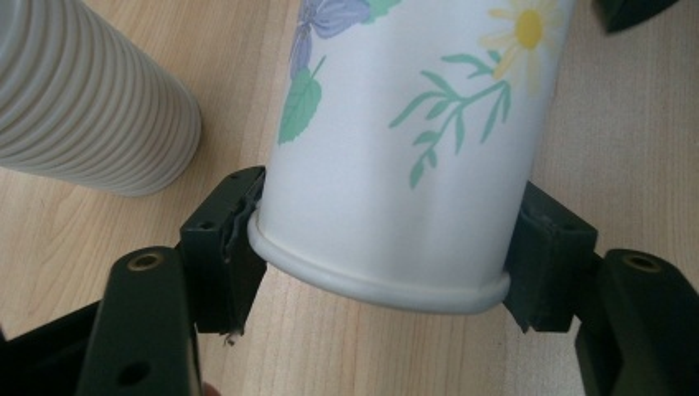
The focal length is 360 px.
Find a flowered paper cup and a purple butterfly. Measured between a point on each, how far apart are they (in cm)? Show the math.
Flowered paper cup: at (422, 76), depth ≈ 5.8 cm
Purple butterfly: at (338, 18), depth ≈ 6.2 cm
Gap in the image plane ≈ 1.8 cm
Depth gap = 6.2 − 5.8 = 0.4 cm
Straight-line distance = √(gap in the image plane² + depth gap²) = √(1.8² + 0.4²) = 1.8 cm
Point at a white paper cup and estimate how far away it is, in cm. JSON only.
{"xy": [101, 121], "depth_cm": 14.2}
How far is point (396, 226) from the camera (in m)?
0.06
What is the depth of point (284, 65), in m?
0.20
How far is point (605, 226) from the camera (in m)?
0.17
